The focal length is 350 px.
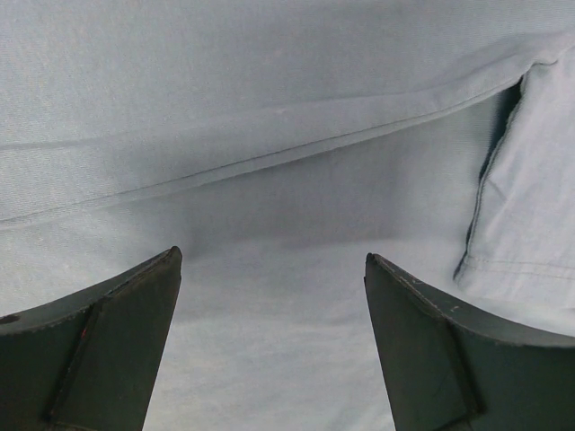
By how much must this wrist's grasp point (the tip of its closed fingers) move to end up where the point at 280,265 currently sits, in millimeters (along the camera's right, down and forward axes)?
(3, 7, 31)

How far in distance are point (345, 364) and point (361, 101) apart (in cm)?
15.5

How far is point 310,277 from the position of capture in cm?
18.7

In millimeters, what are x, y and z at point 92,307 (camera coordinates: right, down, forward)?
(-48, 22, 86)

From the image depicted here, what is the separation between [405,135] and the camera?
0.166m

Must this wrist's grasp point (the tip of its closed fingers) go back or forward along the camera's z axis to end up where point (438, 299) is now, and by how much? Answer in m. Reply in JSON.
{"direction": "back", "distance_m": 0.056}

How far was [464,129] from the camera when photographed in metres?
0.171

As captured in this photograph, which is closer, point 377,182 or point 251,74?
point 251,74

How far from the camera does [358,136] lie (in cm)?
16.2

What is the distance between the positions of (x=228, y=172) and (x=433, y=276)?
132 mm

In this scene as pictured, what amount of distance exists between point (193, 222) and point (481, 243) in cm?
15.9

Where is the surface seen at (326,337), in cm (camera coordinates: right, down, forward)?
(2.4, 7.0, 20.5)

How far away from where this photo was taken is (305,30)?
141 mm

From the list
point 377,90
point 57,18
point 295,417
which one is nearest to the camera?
point 57,18

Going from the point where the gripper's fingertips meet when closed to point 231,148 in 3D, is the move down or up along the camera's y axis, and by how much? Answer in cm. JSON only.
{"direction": "up", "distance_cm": 4.8}

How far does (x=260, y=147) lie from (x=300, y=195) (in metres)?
0.030

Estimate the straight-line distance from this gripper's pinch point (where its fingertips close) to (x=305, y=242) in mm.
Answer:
33

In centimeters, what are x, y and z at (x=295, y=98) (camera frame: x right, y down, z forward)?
(0.4, -5.1, 15.1)

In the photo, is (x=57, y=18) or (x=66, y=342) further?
(x=57, y=18)

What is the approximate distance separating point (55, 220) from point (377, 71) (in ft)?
0.508

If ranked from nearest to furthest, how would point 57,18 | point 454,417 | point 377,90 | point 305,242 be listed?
point 454,417 < point 57,18 < point 377,90 < point 305,242

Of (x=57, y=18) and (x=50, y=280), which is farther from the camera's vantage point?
(x=50, y=280)

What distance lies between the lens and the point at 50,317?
0.078m

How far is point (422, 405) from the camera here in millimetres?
86

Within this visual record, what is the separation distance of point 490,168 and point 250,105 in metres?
0.129

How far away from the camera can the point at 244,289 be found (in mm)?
182

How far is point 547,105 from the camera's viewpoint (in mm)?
175
